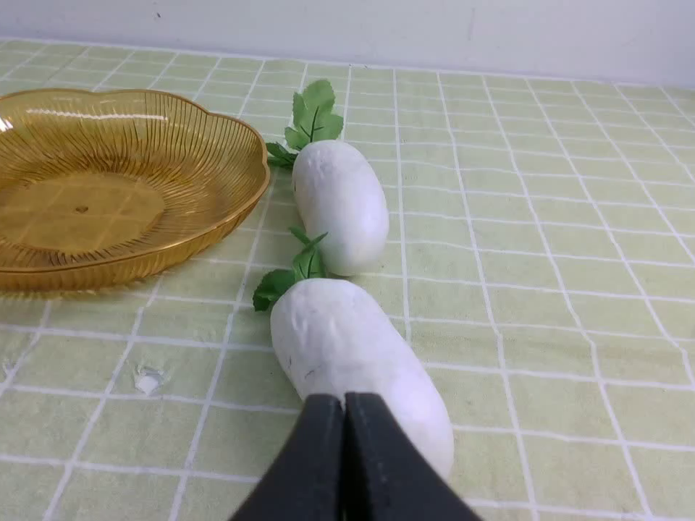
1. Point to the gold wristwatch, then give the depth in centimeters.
No gold wristwatch visible
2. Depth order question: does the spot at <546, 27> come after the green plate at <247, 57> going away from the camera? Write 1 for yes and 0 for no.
Not in frame
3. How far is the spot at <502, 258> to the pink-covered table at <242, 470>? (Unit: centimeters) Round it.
Not in this picture
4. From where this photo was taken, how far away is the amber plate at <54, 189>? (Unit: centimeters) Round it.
45
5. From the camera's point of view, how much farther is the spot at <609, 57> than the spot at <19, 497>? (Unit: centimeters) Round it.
48
